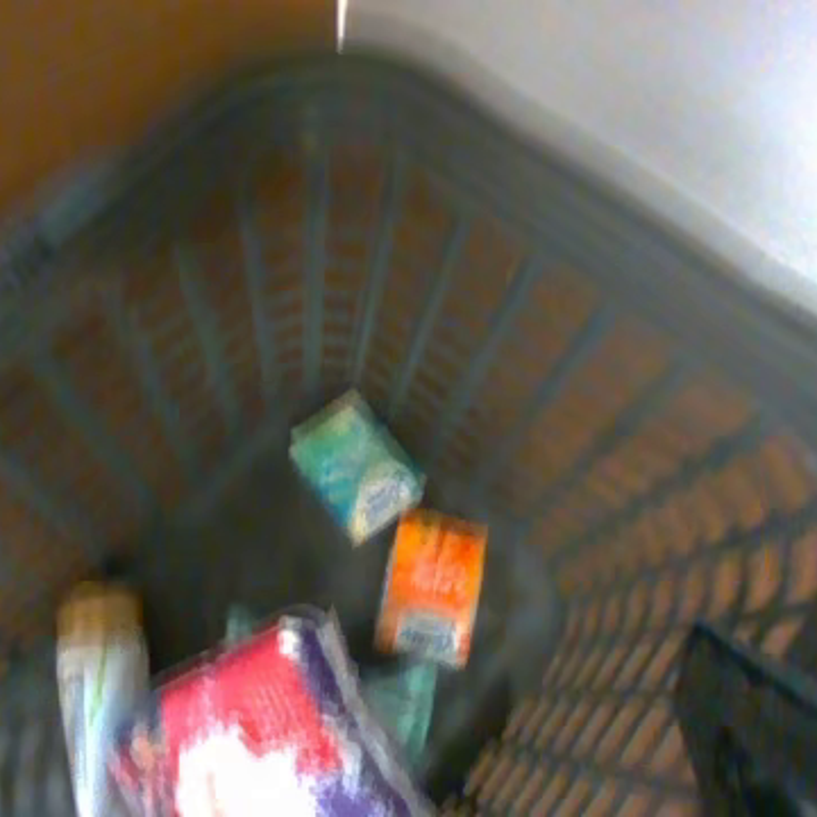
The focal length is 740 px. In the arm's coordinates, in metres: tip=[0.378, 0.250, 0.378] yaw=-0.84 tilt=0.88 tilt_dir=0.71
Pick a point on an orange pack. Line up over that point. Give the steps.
Orange pack: at (439, 557)
Spot straight below the gripper: (305, 723)
Offset right in the picture: about 0.078 m
Offset up in the picture: about 0.094 m
Picture right, in the arm's axes = (cos(yaw), sin(yaw)) = (cos(-0.84), sin(-0.84)) = (0.667, -0.745)
Picture up, in the arm's axes = (-sin(yaw), cos(yaw)) = (0.745, 0.667)
Move = offset right * picture right + offset up * picture up = 0.078 * (0.667, -0.745) + 0.094 * (0.745, 0.667) = (0.122, 0.005) m
Goal = tip + move = (0.378, 0.250) + (0.122, 0.005) = (0.500, 0.255) m
Length of the move = sqrt(0.122^2 + 0.005^2) = 0.122 m
Lined up already (within 0.02 m)? 0.122 >= 0.02, so no
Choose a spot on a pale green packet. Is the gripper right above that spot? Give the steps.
Pale green packet: at (348, 455)
Spot straight below the gripper: (305, 723)
Offset right in the picture: about 0.023 m
Offset up in the picture: about 0.154 m
Picture right, in the arm's axes = (cos(yaw), sin(yaw)) = (cos(-0.84), sin(-0.84)) = (0.667, -0.745)
Picture up, in the arm's axes = (-sin(yaw), cos(yaw)) = (0.745, 0.667)
Move = offset right * picture right + offset up * picture up = 0.023 * (0.667, -0.745) + 0.154 * (0.745, 0.667) = (0.130, 0.086) m
Goal = tip + move = (0.378, 0.250) + (0.130, 0.086) = (0.508, 0.336) m
Length of the move = sqrt(0.130^2 + 0.086^2) = 0.156 m
Lined up (within 0.02 m)? 0.156 >= 0.02, so no
